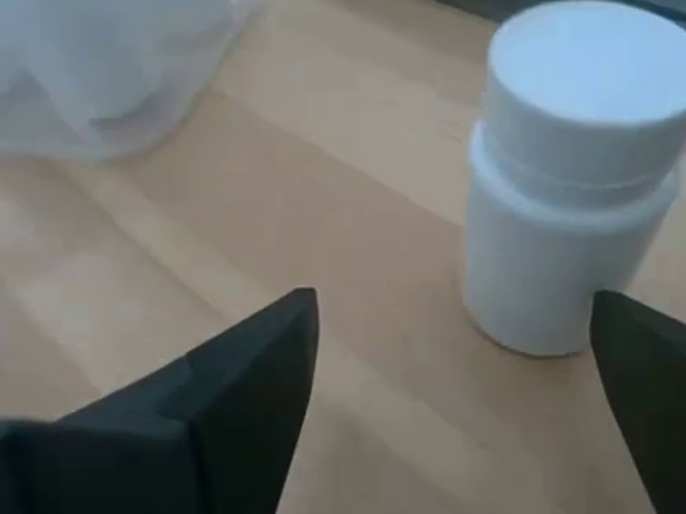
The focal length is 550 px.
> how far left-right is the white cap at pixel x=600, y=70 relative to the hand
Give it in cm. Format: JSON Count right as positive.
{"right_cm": 2.0}
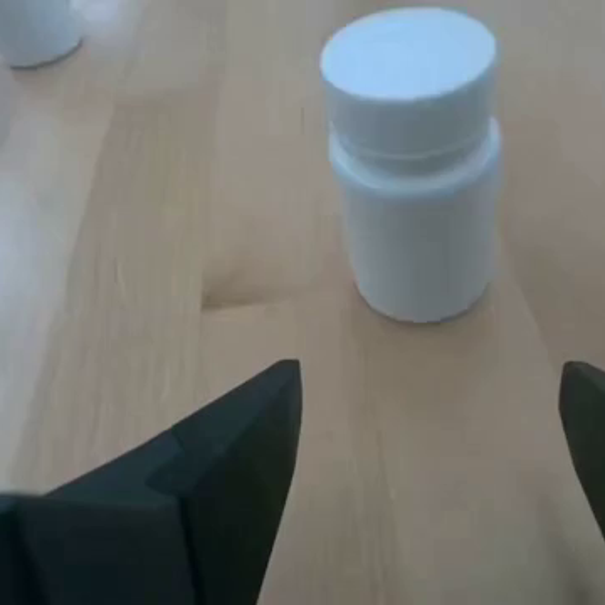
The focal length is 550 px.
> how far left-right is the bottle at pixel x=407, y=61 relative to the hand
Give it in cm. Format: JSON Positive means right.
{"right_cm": -0.6}
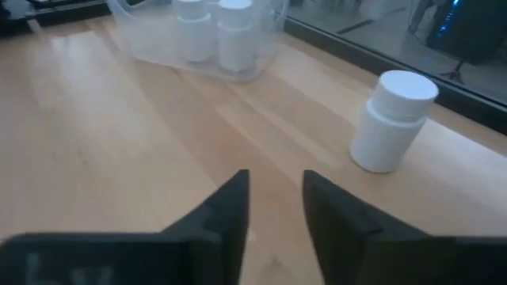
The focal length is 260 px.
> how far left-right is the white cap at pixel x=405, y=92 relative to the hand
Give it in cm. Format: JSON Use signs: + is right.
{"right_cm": 8.8}
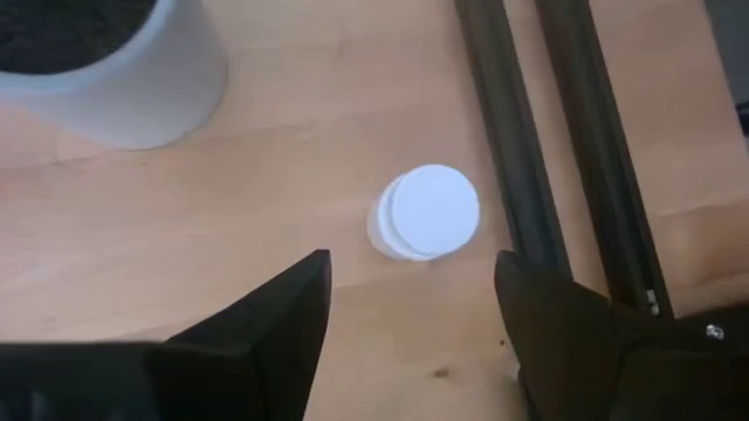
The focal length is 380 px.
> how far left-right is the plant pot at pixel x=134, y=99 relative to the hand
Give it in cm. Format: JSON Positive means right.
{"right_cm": -10.8}
